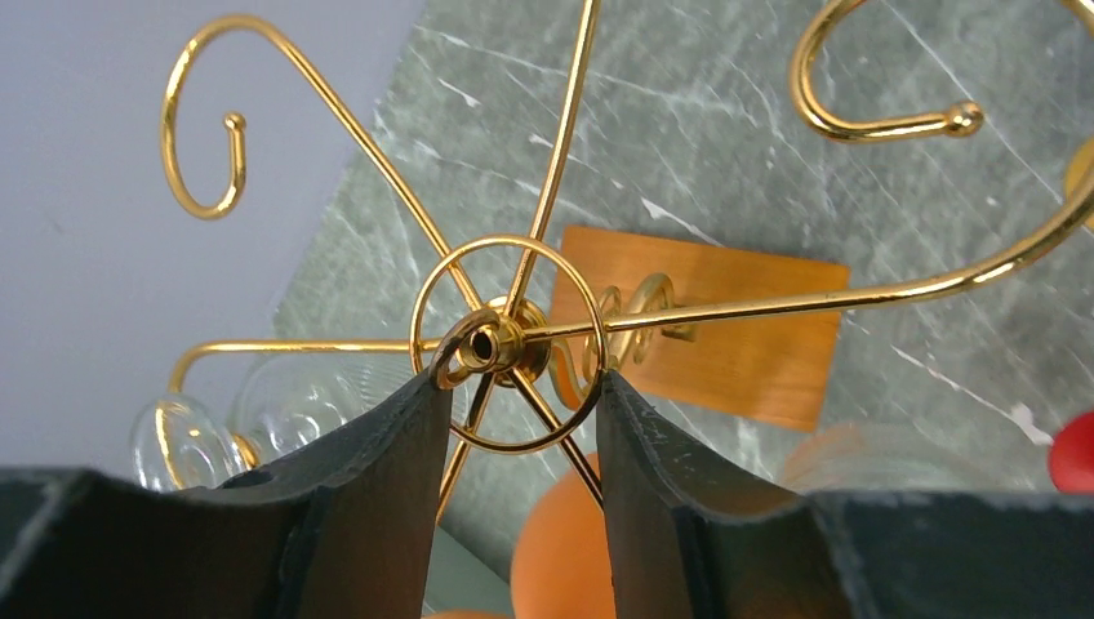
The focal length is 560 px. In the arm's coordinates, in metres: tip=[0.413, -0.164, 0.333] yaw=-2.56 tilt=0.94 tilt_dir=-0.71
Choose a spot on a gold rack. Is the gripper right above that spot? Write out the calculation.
Gold rack: at (499, 344)
Where the gripper would land: (522, 378)
Error right in the image: about -0.001 m
Error up in the image: about 0.009 m
Image right, in the arm's axes = (cos(yaw), sin(yaw)) = (cos(-2.56), sin(-2.56)) = (-0.836, -0.549)
Image up, in the arm's axes = (-sin(yaw), cos(yaw)) = (0.549, -0.836)
Move = error right * image right + error up * image up = -0.001 * (-0.836, -0.549) + 0.009 * (0.549, -0.836) = (0.006, -0.007) m
Goal = tip + move = (0.413, -0.164) + (0.006, -0.007) = (0.419, -0.171) m
Length of the move = sqrt(0.006^2 + (-0.007)^2) = 0.009 m
Lined up (within 0.02 m)? 0.009 < 0.02, so yes
